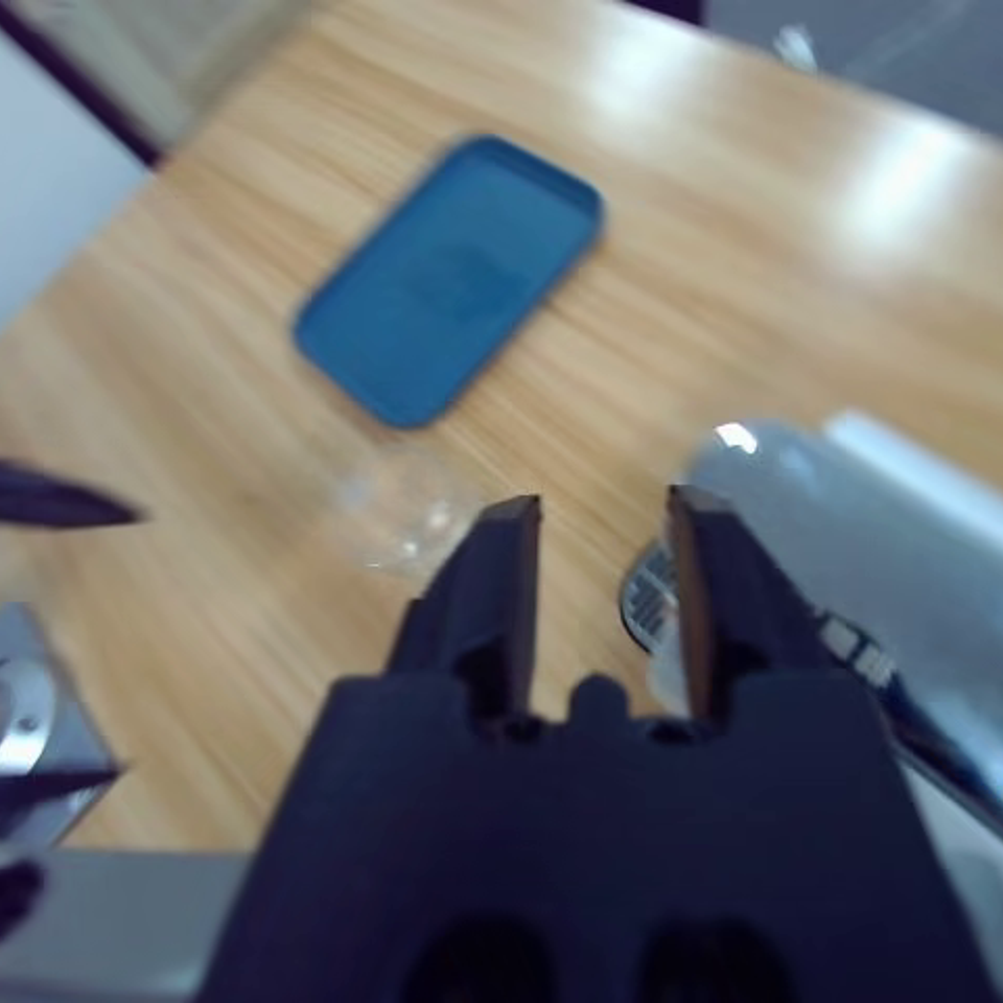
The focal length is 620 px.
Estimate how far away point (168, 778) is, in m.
0.402
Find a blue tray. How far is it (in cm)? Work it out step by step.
Location: (408, 318)
Endpoints: (346, 389), (547, 163)
Apparent size = √((547 − 346)² + (389 − 163)²) = 302 px
Real size ≈ 23.3 cm
Distance from the camera = focal length × real size / apparent size = 620 × 23.3 / 302 = 47.8 cm
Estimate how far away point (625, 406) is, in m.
0.410
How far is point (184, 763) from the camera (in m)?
0.402
